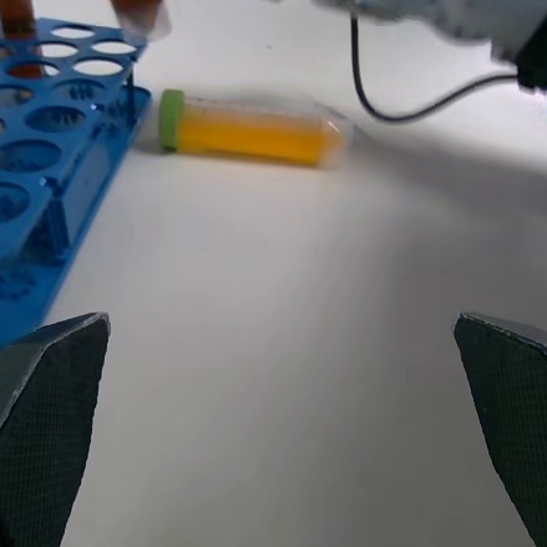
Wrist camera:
how wide the yellow test tube at [198, 126] is? (Unit: cm) A rough figure will do.
Answer:
3cm, roughly.
Please estimate the real-world length of the yellow test tube at [198, 126], taking its longest visible dimension. (Unit: cm) A rough figure will do.
Answer:
11cm.
